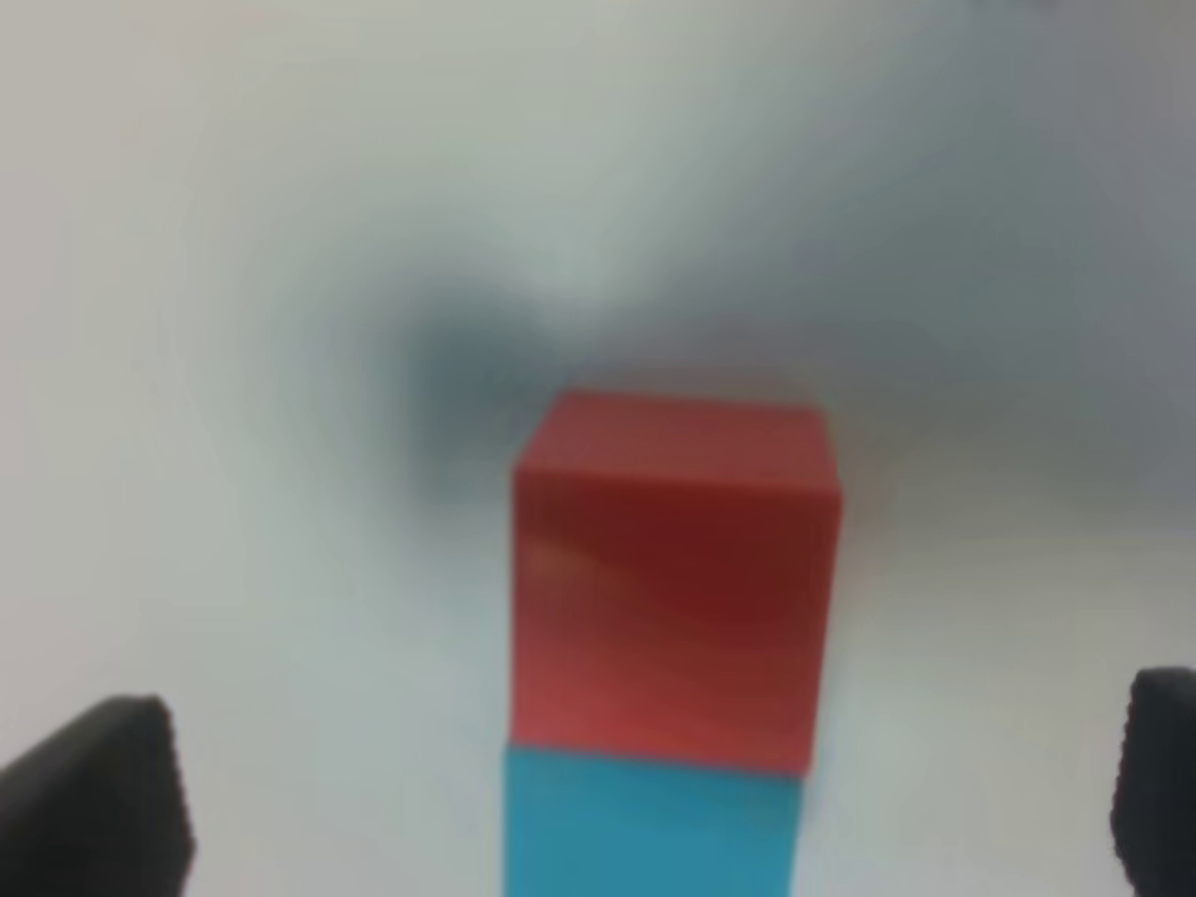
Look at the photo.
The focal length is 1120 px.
**Question:** For a two-finger grasp, how wide is the red cube?
Options: 4.1 centimeters | 13.5 centimeters | 7.5 centimeters | 24.4 centimeters
**Answer:** 4.1 centimeters

**Question:** Camera distance of the red cube?
Options: 14.7 centimeters | 3.1 centimeters | 8.8 centimeters | 5.2 centimeters
**Answer:** 14.7 centimeters

